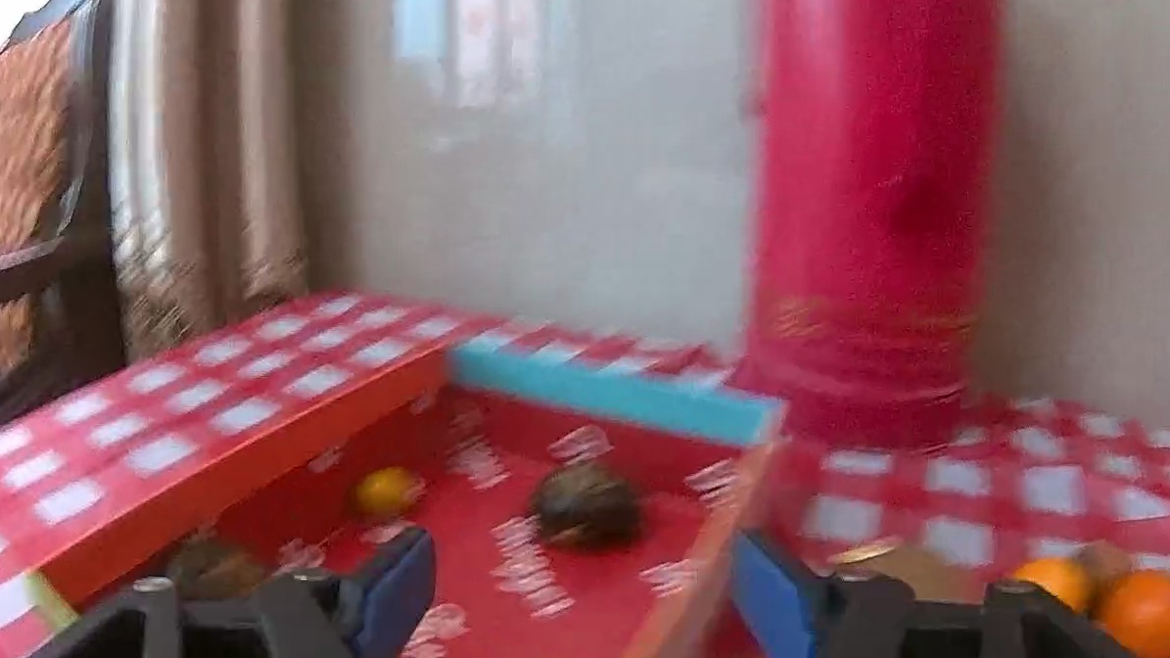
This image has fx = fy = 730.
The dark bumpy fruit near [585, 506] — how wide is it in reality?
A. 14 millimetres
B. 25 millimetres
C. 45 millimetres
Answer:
C. 45 millimetres
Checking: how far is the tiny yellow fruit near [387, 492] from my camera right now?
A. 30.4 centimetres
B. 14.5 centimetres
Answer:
A. 30.4 centimetres
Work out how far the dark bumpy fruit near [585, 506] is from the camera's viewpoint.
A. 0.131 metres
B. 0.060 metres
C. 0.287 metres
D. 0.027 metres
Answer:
C. 0.287 metres
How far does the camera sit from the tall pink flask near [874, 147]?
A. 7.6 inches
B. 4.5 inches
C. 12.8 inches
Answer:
C. 12.8 inches
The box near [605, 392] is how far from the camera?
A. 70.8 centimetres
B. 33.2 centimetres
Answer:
B. 33.2 centimetres
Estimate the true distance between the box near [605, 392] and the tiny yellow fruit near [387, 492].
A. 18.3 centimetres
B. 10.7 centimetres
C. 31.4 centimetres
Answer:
B. 10.7 centimetres
